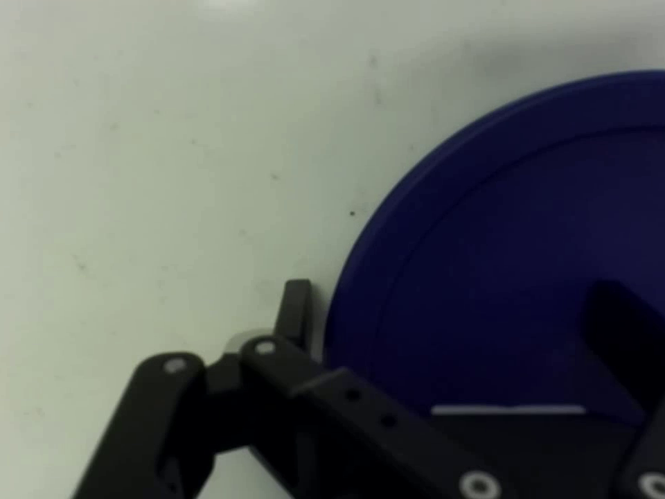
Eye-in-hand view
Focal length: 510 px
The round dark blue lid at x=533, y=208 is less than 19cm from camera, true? yep
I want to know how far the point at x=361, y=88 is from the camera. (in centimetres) 15.0
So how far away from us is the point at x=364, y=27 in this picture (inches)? 5.8
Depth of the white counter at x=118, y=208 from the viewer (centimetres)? 16.2
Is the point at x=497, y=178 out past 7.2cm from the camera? yep
